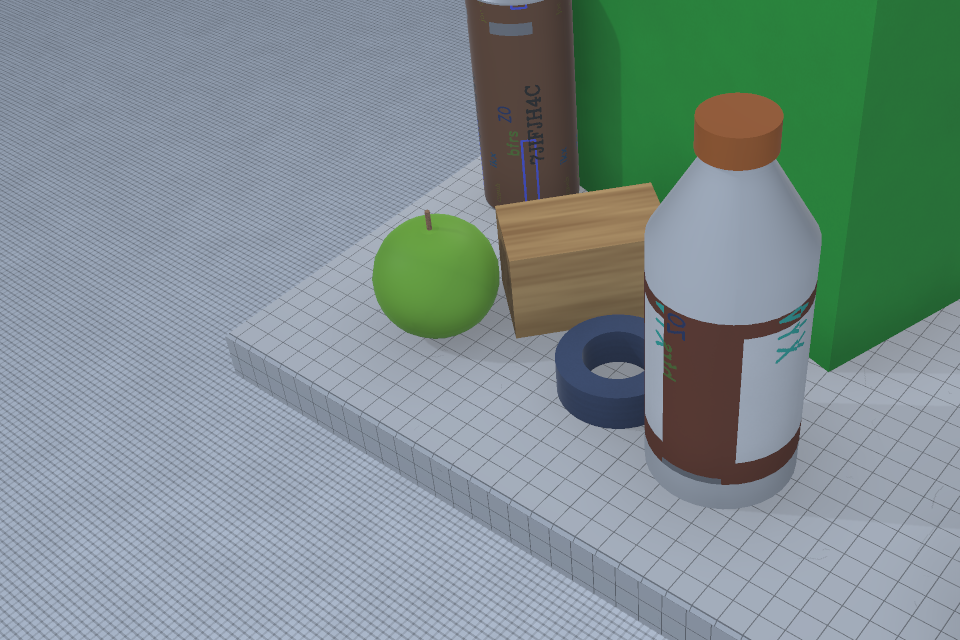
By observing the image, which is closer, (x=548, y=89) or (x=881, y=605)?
(x=881, y=605)

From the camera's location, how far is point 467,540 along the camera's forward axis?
1389mm

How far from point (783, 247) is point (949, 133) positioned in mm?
133

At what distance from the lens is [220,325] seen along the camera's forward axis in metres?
1.72

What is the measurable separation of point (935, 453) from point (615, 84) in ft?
0.78

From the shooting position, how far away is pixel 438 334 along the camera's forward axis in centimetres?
58.4

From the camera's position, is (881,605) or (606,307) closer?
(881,605)

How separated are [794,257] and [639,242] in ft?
0.47

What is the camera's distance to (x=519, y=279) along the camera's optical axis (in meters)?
0.58

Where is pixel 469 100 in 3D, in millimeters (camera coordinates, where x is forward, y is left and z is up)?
(2134, 18, 381)

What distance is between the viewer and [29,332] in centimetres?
174.7

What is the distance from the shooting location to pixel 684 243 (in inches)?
17.19

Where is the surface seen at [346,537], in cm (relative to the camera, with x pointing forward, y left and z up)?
(140.7, 15.3, -24.9)

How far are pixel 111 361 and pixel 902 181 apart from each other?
1.36 meters

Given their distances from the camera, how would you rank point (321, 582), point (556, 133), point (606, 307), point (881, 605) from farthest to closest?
point (321, 582)
point (556, 133)
point (606, 307)
point (881, 605)

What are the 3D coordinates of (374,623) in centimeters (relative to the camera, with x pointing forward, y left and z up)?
(131.3, 11.3, -32.5)

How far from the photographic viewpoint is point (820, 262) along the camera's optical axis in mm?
534

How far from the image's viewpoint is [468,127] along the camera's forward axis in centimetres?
206.6

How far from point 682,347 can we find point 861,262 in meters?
0.12

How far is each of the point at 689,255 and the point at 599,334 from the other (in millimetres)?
136

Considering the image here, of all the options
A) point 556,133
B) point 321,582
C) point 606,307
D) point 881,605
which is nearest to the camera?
point 881,605

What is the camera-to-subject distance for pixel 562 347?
1.845 ft
